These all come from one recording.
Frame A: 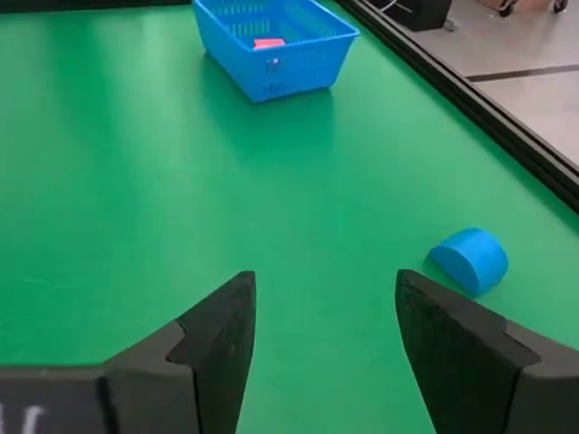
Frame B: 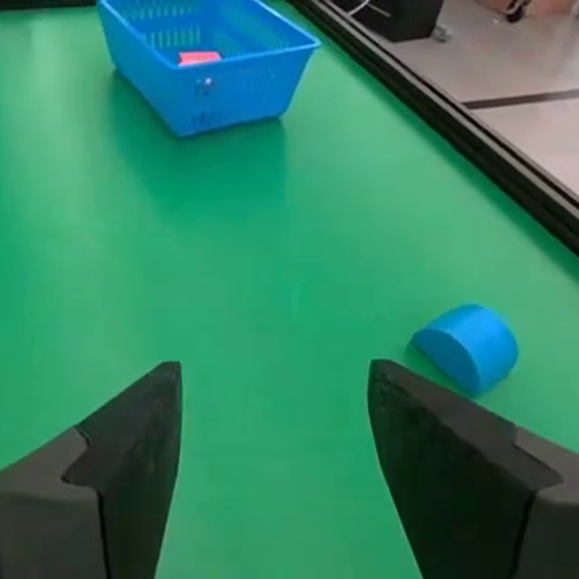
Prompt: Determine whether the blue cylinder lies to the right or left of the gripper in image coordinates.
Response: right

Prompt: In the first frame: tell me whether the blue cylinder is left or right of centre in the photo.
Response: right

